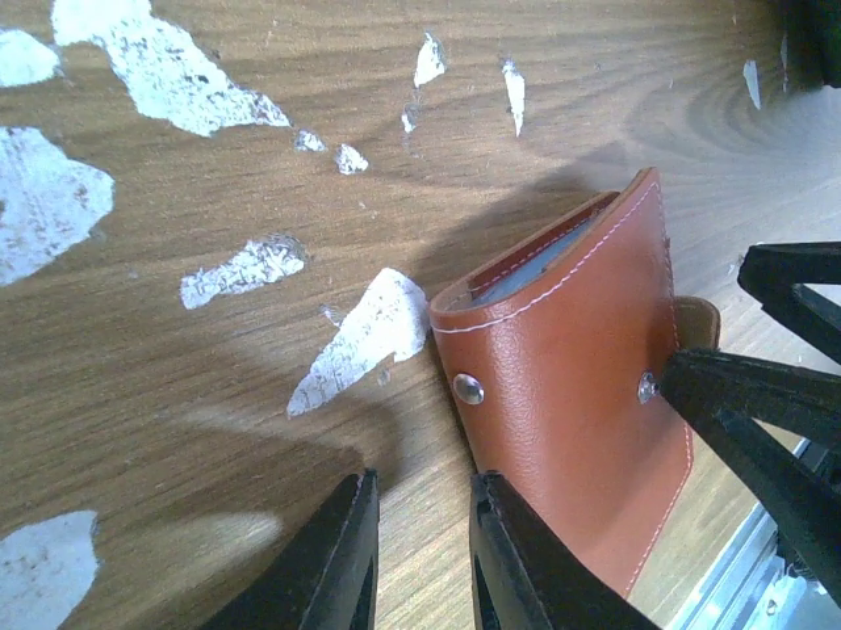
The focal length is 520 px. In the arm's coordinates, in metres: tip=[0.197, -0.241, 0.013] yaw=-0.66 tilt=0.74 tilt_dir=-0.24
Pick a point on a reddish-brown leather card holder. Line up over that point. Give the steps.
Reddish-brown leather card holder: pixel (556, 337)
Where the gripper would land: (392, 487)
Offset right in the image ~ 0.024 m
Offset up in the image ~ 0.030 m
Image right, in the arm's axes = (cos(yaw), sin(yaw)) = (cos(-0.66), sin(-0.66)) = (0.790, -0.613)
Image up, in the arm's axes = (-sin(yaw), cos(yaw)) = (0.613, 0.790)
Move = offset right * image right + offset up * image up = 0.024 * (0.790, -0.613) + 0.030 * (0.613, 0.790) = (0.037, 0.009) m
Target = tip + move = (0.197, -0.241) + (0.037, 0.009) = (0.234, -0.232) m
Distance to move = sqrt(0.037**2 + 0.009**2) = 0.038 m
Lined up before moving (within 0.02 m)? 0.038 >= 0.02, so no
